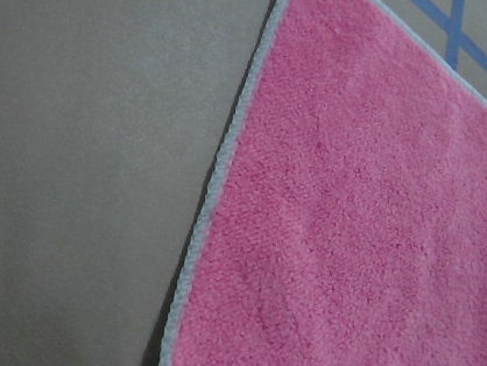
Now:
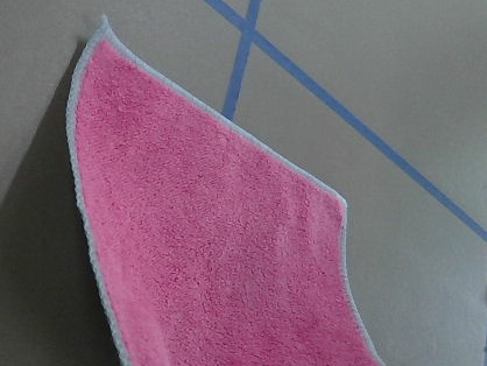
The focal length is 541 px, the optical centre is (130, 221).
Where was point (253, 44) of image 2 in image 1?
[462, 50]
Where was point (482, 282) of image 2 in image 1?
out of view
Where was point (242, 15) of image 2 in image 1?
[449, 14]
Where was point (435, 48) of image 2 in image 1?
out of view
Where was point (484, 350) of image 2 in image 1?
out of view
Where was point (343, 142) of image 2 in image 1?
out of view
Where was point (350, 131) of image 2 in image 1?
out of view
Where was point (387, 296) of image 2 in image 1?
out of view
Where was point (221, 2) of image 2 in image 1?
out of view
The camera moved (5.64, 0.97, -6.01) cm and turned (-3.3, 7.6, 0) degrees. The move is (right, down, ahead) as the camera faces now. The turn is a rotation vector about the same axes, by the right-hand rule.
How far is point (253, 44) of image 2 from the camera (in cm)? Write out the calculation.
In image 1: (462, 50)
Lens distortion: small
Corrected for the turn = (462, 50) rotated by (3.3, -7.6, 0) degrees = (375, 28)
Parallax in x = 375 - 253 = 122 px
Pixels from centre = 375 - 130 = 245 px
Depth = (focal length * move right - pixels from centre * move ahead) / parallax = (541 * 5.64 - 245 * (-6.01)) / 122 = (3051.24 - (-1472.45)) / 122 = 4523.69 / 122 = 37.1 cm
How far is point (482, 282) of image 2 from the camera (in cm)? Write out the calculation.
In image 1: out of view, so can't triangulate
Depth: about 54.4 cm
